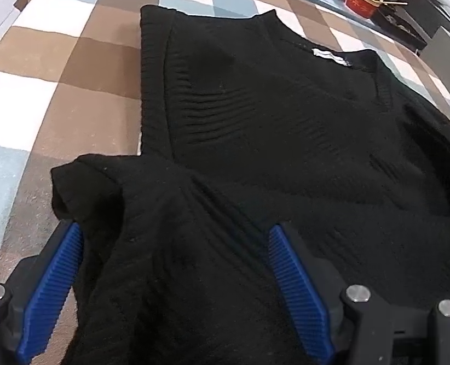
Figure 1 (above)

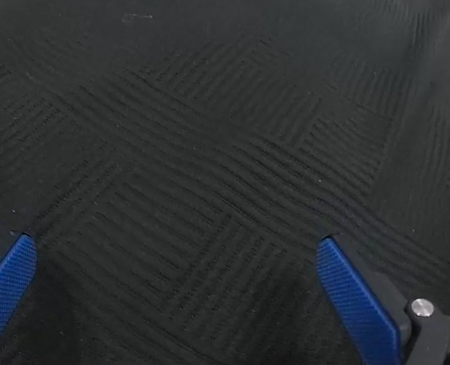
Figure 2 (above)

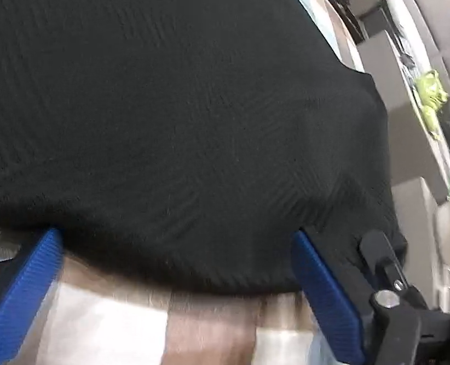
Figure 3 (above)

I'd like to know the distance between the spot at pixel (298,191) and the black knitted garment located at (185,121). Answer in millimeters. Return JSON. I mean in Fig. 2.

{"value_mm": 70}

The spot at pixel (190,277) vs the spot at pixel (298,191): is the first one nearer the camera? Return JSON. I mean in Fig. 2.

{"value": true}

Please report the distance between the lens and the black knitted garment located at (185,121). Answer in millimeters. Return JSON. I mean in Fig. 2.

{"value_mm": 178}

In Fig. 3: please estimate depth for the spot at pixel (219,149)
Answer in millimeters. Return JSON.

{"value_mm": 207}

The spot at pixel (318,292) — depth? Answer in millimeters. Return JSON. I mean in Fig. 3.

{"value_mm": 105}

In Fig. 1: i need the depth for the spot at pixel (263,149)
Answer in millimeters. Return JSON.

{"value_mm": 262}

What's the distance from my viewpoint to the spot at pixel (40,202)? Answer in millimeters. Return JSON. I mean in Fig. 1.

{"value_mm": 183}

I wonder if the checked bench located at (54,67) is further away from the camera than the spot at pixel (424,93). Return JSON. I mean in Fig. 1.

{"value": false}

